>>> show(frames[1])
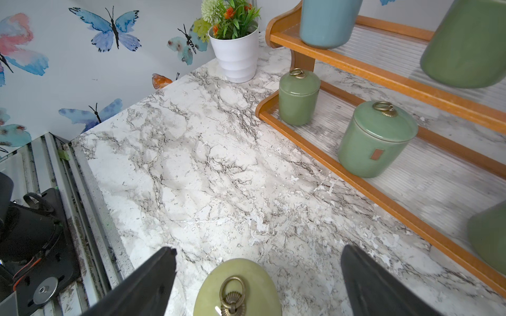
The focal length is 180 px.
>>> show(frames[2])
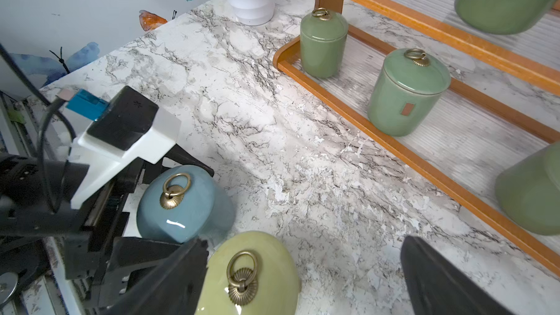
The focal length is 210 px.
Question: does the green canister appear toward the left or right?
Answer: right

